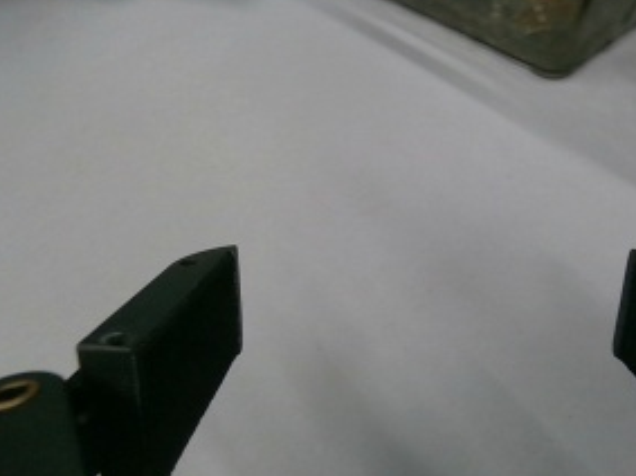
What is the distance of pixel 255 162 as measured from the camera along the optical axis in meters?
0.199

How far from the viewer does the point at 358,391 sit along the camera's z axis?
0.438ft

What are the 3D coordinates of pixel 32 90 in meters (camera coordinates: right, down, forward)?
(-0.143, -0.075, 0.265)

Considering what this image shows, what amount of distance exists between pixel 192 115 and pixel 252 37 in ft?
0.212

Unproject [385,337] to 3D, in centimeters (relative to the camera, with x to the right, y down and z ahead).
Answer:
(2.0, 2.9, 14.2)

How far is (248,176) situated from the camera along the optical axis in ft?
0.639

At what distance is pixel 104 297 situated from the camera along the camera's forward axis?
172 mm

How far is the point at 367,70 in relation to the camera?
224 mm

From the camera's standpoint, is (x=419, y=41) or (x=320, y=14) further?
(x=320, y=14)

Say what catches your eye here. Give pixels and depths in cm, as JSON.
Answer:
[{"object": "white tabletop", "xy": [376, 245], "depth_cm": 16.3}]

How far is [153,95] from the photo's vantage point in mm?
242

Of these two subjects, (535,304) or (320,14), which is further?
(320,14)

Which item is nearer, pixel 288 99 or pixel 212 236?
pixel 212 236

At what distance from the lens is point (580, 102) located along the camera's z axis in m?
0.186

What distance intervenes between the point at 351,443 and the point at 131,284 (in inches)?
3.67

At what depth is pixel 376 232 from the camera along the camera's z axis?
0.543 feet

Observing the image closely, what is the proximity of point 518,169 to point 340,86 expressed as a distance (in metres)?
0.091
